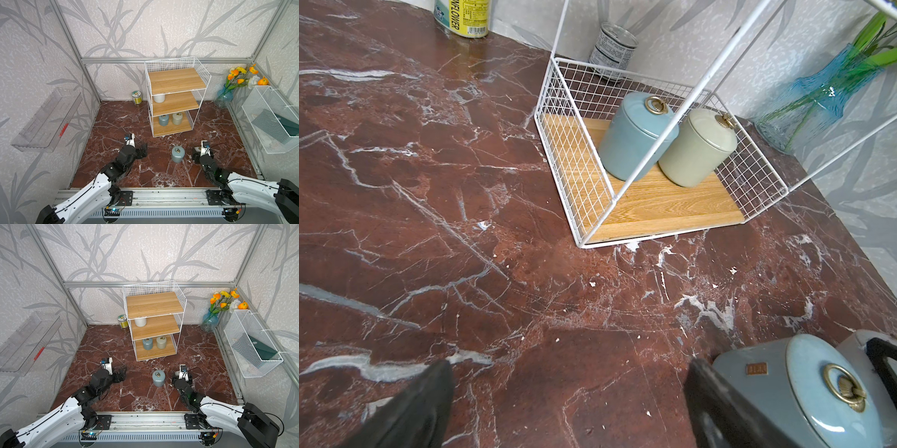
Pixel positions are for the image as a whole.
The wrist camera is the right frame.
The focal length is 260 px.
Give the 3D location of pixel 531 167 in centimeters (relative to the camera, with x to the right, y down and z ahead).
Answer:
(-8.3, -6.4, 31.2)

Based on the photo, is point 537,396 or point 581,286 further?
point 581,286

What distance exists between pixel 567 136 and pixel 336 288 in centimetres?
28.1

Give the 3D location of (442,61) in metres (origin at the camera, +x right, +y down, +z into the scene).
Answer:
(-0.216, -0.211, 0.336)

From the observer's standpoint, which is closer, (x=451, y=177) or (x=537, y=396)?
(x=537, y=396)

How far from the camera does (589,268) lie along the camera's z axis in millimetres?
277

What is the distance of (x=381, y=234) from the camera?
0.657ft

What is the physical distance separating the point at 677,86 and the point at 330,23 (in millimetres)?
613

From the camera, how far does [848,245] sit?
0.58 m

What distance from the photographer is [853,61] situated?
1.909ft

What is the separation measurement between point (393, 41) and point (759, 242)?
0.60 meters

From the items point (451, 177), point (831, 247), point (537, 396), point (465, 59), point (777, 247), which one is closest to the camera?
point (537, 396)

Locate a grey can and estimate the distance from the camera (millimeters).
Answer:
[615,43], 458 millimeters

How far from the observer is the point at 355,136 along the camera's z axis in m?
0.23

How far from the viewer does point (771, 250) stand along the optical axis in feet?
1.47

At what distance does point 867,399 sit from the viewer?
8.33 inches

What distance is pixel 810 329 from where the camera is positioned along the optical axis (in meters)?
0.39

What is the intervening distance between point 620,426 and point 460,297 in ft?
0.54
